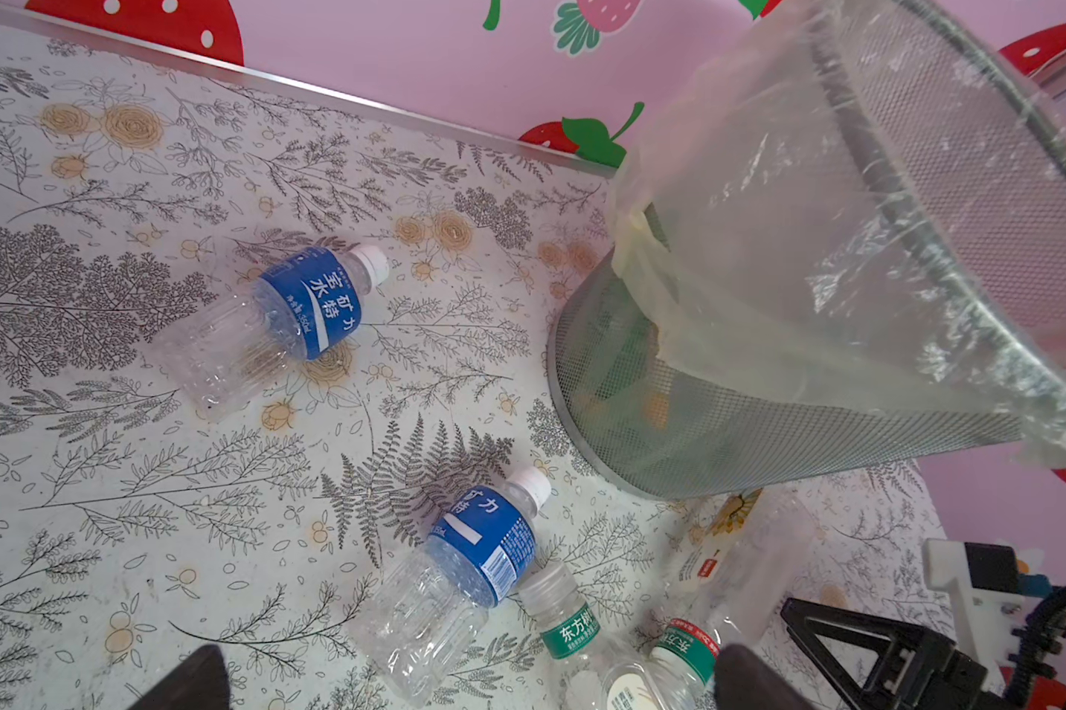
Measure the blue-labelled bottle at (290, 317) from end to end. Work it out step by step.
Physical size ≈ 16.2 cm
Edge pixels: (178, 381), (388, 263)
Size in the image = √((388 − 178)² + (381 − 263)²) = 241 px
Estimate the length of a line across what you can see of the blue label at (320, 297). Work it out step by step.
Physical size ≈ 4.4 cm
Edge pixels: (293, 313), (351, 280)
Size in the image = √((351 − 293)² + (313 − 280)²) = 67 px
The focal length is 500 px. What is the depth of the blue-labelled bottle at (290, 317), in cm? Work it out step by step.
Depth = focal length × physical size ÷ size in the image = 500 × 16.2 ÷ 241 = 33.6 cm
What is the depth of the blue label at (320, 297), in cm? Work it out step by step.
Depth = focal length × physical size ÷ size in the image = 500 × 4.4 ÷ 67 = 32.8 cm
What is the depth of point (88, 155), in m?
0.363
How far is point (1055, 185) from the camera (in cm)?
32.0
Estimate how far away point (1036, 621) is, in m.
0.322
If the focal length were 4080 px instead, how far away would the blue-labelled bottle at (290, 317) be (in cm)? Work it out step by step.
Depth = focal length × physical size ÷ size in the image = 4080 × 16.2 ÷ 241 = 274.3 cm
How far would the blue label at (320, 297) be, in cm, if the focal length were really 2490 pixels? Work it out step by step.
Depth = focal length × physical size ÷ size in the image = 2490 × 4.4 ÷ 67 = 163.5 cm
